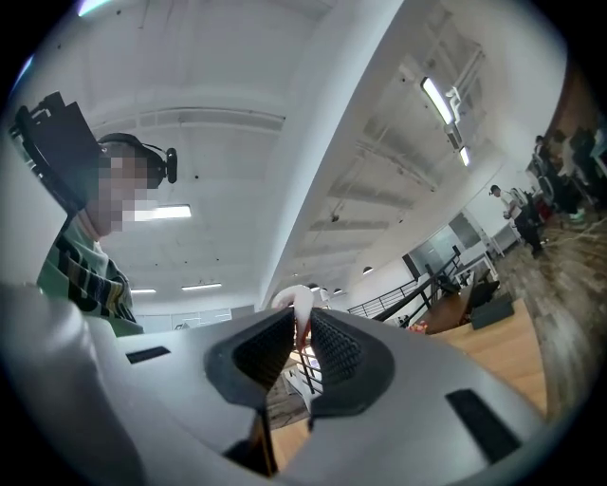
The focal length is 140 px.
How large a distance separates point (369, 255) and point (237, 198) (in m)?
7.114

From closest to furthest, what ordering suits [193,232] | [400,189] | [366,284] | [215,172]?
[215,172]
[193,232]
[400,189]
[366,284]

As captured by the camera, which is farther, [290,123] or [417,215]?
[417,215]

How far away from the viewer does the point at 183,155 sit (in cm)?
162.3

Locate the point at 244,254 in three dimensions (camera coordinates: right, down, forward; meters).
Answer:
(-2.033, 0.487, 4.616)

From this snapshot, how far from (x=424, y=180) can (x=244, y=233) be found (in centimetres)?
582.0

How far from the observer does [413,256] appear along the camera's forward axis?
6.598 m

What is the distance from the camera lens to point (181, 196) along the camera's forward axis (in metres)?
2.197

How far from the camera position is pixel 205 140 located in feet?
5.266

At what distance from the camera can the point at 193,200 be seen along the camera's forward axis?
2.384 metres

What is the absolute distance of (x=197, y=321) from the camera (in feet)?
12.969

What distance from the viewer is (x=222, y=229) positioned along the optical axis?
3345 mm

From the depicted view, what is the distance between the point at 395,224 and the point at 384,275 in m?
2.764

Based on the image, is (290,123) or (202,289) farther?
(202,289)

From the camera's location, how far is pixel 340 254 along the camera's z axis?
6.904 m

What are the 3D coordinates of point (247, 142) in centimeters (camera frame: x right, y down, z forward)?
(-88.7, -151.5, 188.0)

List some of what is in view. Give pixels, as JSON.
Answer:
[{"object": "shrimp", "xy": [297, 302]}]

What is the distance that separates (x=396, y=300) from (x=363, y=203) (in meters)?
5.414
